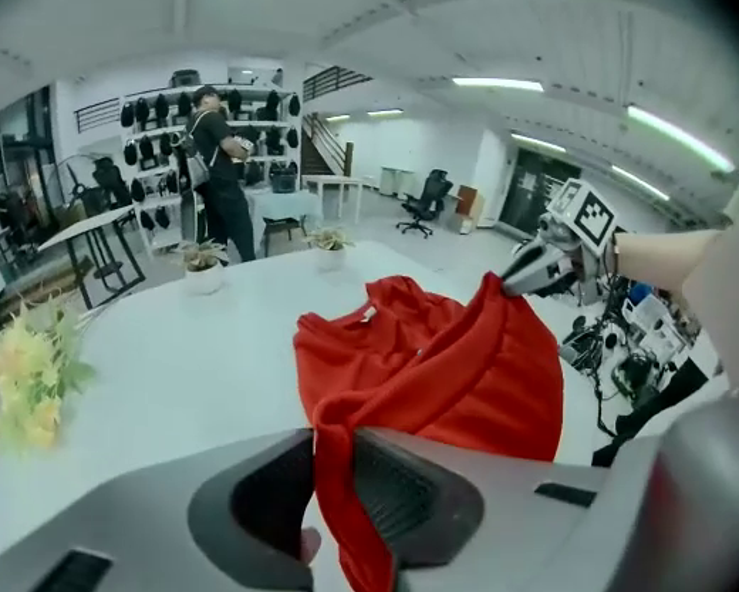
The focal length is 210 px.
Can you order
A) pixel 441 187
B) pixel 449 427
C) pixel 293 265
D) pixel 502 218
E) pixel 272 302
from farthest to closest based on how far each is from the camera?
pixel 502 218, pixel 441 187, pixel 293 265, pixel 272 302, pixel 449 427

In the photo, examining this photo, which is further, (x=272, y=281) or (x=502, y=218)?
(x=502, y=218)

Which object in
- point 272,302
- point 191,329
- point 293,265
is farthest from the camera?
point 293,265

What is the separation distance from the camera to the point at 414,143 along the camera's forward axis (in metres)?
5.17

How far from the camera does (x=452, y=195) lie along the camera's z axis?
15.569 feet

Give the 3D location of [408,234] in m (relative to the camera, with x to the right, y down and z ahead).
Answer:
(0.694, -1.089, 3.771)

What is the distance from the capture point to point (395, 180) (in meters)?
5.78

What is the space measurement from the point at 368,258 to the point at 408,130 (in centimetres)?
644.5

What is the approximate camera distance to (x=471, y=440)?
155 millimetres

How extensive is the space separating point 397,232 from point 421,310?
3614 mm

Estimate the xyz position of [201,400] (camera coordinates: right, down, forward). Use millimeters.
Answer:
(-161, 99, 153)

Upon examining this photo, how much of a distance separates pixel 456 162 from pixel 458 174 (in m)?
0.28

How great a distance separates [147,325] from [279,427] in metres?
0.25

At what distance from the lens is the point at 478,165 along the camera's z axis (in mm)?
4354

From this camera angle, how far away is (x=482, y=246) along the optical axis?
13.474 ft

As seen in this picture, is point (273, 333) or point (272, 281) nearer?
point (273, 333)

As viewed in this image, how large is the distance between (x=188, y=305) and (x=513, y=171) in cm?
814.4

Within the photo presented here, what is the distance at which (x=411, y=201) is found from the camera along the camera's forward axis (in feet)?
11.90

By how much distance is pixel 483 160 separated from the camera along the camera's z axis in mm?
4420

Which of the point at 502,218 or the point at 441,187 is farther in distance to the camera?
the point at 502,218

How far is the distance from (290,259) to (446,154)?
19.022 ft

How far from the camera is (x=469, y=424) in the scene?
0.520 ft

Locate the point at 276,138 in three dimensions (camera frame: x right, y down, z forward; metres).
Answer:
(-1.063, -1.977, 2.211)
